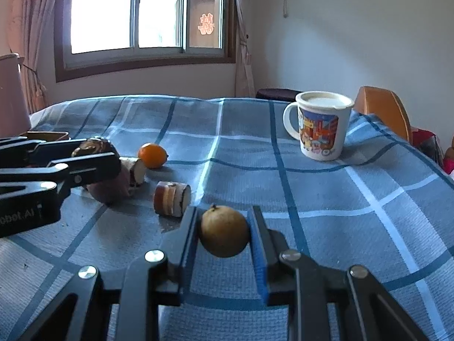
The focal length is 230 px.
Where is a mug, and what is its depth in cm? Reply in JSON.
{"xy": [323, 113], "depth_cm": 30.5}
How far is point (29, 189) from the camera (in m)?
0.074
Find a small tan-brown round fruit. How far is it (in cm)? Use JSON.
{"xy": [224, 233], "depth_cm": 10.1}
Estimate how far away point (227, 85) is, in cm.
242.1
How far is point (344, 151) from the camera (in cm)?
35.2
